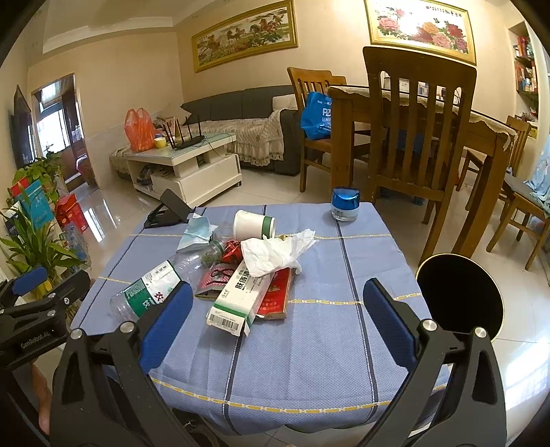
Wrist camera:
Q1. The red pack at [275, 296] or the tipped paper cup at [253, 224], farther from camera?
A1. the tipped paper cup

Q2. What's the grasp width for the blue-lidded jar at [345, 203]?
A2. 66mm

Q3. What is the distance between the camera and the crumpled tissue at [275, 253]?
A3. 296mm

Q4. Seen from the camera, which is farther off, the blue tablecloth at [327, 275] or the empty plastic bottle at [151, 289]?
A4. the blue tablecloth

